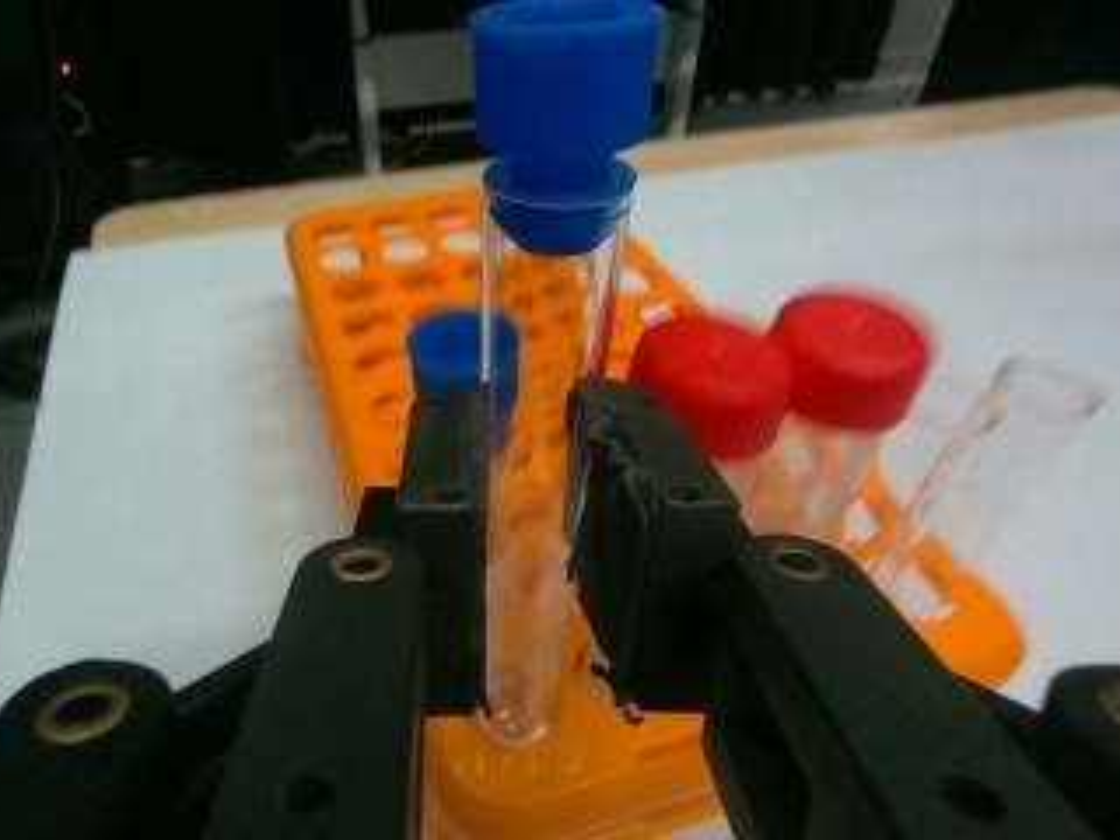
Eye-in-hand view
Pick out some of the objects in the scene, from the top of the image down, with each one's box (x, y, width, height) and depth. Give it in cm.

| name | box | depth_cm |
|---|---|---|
| clear open test tube | [469, 0, 193, 746] | 6.8 |
| orange test tube rack | [287, 189, 735, 647] | 27.0 |
| test tube with red cap | [766, 287, 168, 255] | 9.9 |
| test tube with red cap | [630, 315, 164, 217] | 9.9 |
| clear open test tube | [868, 357, 238, 259] | 12.7 |

